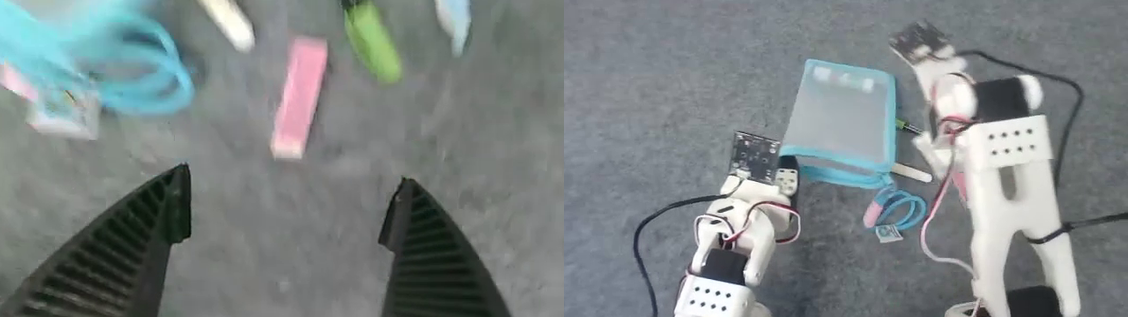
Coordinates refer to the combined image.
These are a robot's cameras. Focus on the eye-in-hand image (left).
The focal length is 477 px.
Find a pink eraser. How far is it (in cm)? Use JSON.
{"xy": [299, 96], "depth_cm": 23.8}
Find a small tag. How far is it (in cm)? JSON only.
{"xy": [61, 112], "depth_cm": 24.3}
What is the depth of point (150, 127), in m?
0.248
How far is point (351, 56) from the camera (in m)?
0.245
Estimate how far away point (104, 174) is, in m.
0.253
